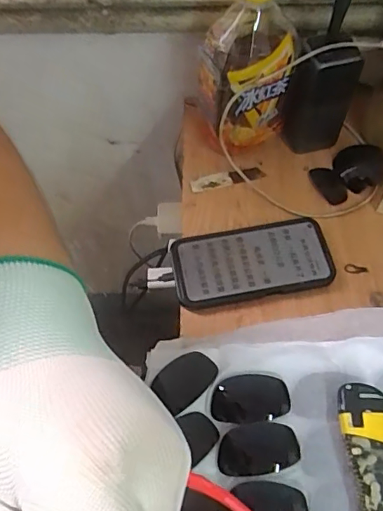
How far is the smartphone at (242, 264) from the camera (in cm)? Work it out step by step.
Opposite edges: (174, 279), (330, 251)
Real span across the line of sight ≈ 16.6 cm
Apparent span = √((330 − 174)² + (279 − 251)²) = 158 px
Focal length ≈ 500 px
Distance = focal length × real span / apparent span = 500 × 16.6 / 158 = 52.5 cm
